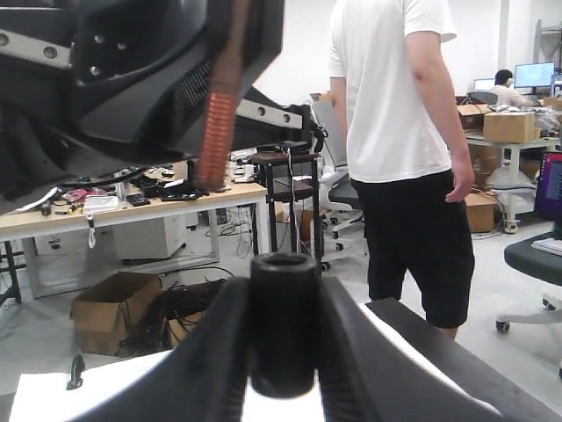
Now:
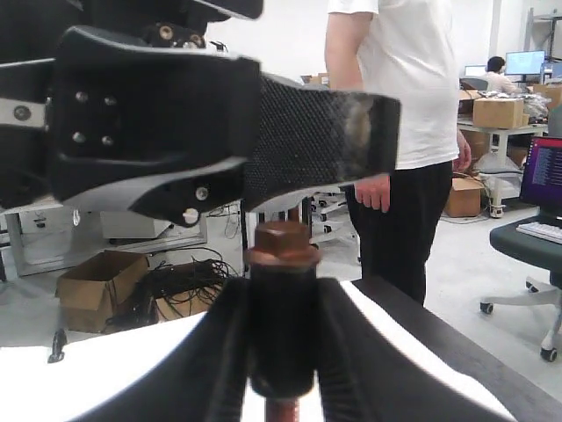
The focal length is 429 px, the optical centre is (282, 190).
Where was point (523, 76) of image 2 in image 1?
[533, 88]
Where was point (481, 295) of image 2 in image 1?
[497, 313]
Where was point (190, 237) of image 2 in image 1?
[202, 257]
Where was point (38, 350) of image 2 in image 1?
[57, 376]
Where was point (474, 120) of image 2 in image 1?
[485, 134]
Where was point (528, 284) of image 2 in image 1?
[544, 301]
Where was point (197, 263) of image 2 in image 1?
[209, 283]
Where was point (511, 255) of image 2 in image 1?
[527, 272]
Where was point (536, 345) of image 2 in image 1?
[555, 365]
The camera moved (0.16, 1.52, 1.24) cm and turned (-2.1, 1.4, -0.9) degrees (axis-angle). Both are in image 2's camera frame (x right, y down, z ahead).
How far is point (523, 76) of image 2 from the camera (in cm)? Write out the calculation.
Match in image 1: (533, 88)
Lens distortion: small
With the camera's turn undone = (533, 88) rotated by (2.1, -1.4, 0.9) degrees = (523, 77)
Parallax in y = 77 - 76 = 1 px, too small to triangulate
Depth by eye ≈ 454.3 cm
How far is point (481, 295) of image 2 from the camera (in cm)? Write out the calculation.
Match in image 1: (497, 313)
Lens distortion: small
With the camera's turn undone = (497, 313) rotated by (2.1, -1.4, 0.9) degrees = (480, 298)
Parallax in y = 298 - 295 = 3 px, too small to triangulate
Depth by eye ≈ 209.2 cm
